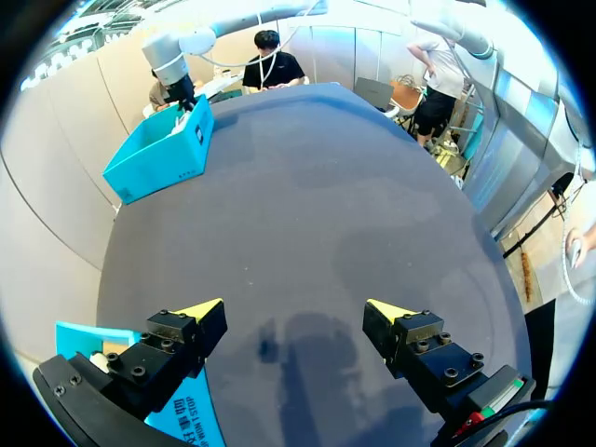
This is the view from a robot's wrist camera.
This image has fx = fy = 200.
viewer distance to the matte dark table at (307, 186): 40.6 centimeters.
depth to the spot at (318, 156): 46.3 centimeters.
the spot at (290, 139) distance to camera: 52.2 centimeters.
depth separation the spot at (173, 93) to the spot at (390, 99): 77.3 centimeters.
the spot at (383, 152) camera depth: 46.5 centimeters.
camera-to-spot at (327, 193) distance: 39.3 centimeters.
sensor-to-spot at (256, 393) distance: 19.9 centimeters.
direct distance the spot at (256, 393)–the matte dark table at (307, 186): 38.7 centimeters.
